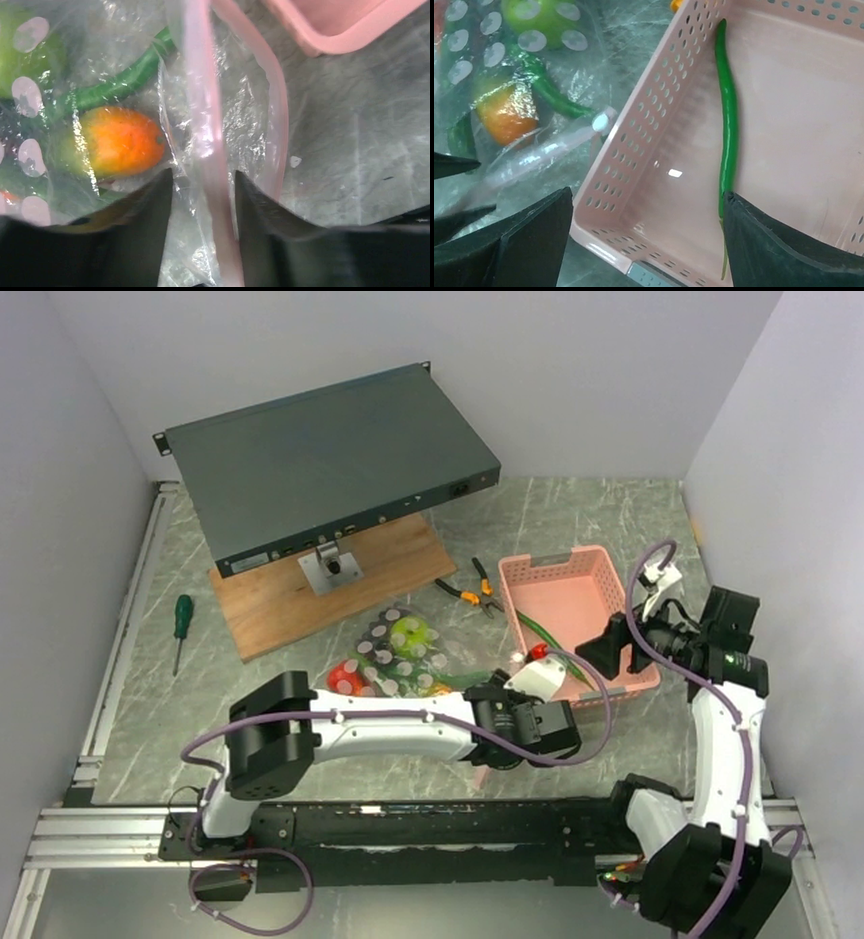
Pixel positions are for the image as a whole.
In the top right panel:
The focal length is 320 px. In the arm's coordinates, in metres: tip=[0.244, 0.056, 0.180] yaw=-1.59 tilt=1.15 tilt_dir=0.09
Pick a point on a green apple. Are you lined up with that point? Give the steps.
Green apple: at (531, 5)
Where the gripper would land, going straight down: (693, 222)
Offset right in the picture: about -0.145 m
Offset up in the picture: about 0.206 m
Picture right, in the arm's axes = (cos(yaw), sin(yaw)) = (cos(-1.59), sin(-1.59)) = (-0.019, -1.000)
Picture up, in the arm's axes = (-sin(yaw), cos(yaw)) = (1.000, -0.019)
Move = offset right * picture right + offset up * picture up = -0.145 * (-0.019, -1.000) + 0.206 * (1.000, -0.019) = (0.209, 0.141) m
New position = tip + move = (0.244, 0.056) + (0.209, 0.141) = (0.453, 0.197) m
Length of the move = sqrt(0.209^2 + 0.141^2) = 0.252 m
Lined up (within 0.02 m)? 0.252 >= 0.02, so no
